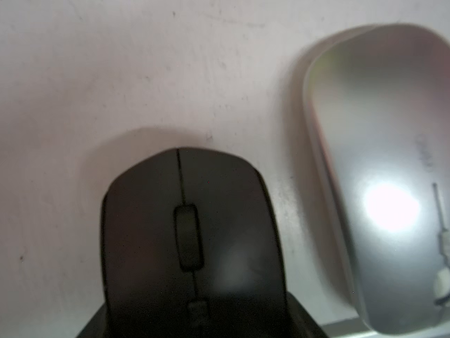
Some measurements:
(1) What three-part shift, in the hand's frame, reaches the silver oval plastic mouse?
A: left by 7 centimeters / down by 6 centimeters / forward by 1 centimeter
B: right by 7 centimeters / up by 6 centimeters / forward by 1 centimeter
C: right by 7 centimeters / down by 6 centimeters / forward by 1 centimeter
D: left by 7 centimeters / up by 6 centimeters / forward by 1 centimeter
Solution: B
